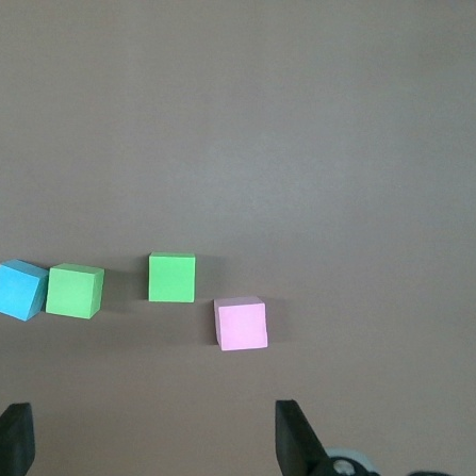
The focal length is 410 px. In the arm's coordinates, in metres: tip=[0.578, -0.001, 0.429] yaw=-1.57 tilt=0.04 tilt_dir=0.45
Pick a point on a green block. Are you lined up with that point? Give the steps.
Green block: pixel (75, 284)
Where the gripper would land: (176, 280)
Gap right in the picture ≈ -0.132 m
Gap up in the picture ≈ -0.004 m
Picture right, in the arm's axes = (cos(yaw), sin(yaw)) = (cos(-1.57), sin(-1.57)) = (0.001, -1.000)
Picture up, in the arm's axes = (-sin(yaw), cos(yaw)) = (1.000, 0.001)
Move = gap right · picture right + gap up · picture up = -0.132 · (0.001, -1.000) + (-0.004) · (1.000, 0.001) = (-0.004, 0.132) m
New position = tip + move = (0.578, -0.001) + (-0.004, 0.132) = (0.574, 0.131) m
Distance to move = √((-0.004)² + 0.132²) = 0.132 m
Lined up (within 0.02 m)? 0.132 ≥ 0.02, so no
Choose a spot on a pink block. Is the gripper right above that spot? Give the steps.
Pink block: pixel (240, 316)
Where the gripper would land: (176, 280)
Gap right in the picture ≈ 0.083 m
Gap up in the picture ≈ -0.049 m
Picture right, in the arm's axes = (cos(yaw), sin(yaw)) = (cos(-1.57), sin(-1.57)) = (0.001, -1.000)
Picture up, in the arm's axes = (-sin(yaw), cos(yaw)) = (1.000, 0.001)
Move = gap right · picture right + gap up · picture up = 0.083 · (0.001, -1.000) + (-0.049) · (1.000, 0.001) = (-0.049, -0.083) m
New position = tip + move = (0.578, -0.001) + (-0.049, -0.083) = (0.529, -0.084) m
Distance to move = √((-0.049)² + (-0.083)²) = 0.096 m
Lined up (within 0.02 m)? 0.096 ≥ 0.02, so no
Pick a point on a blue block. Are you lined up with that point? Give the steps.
Blue block: pixel (17, 292)
Where the gripper would land: (176, 280)
Gap right in the picture ≈ -0.209 m
Gap up in the picture ≈ -0.013 m
Picture right, in the arm's axes = (cos(yaw), sin(yaw)) = (cos(-1.57), sin(-1.57)) = (0.001, -1.000)
Picture up, in the arm's axes = (-sin(yaw), cos(yaw)) = (1.000, 0.001)
Move = gap right · picture right + gap up · picture up = -0.209 · (0.001, -1.000) + (-0.013) · (1.000, 0.001) = (-0.013, 0.209) m
New position = tip + move = (0.578, -0.001) + (-0.013, 0.209) = (0.565, 0.208) m
Distance to move = √((-0.013)² + 0.209²) = 0.209 m
Lined up (within 0.02 m)? 0.209 ≥ 0.02, so no
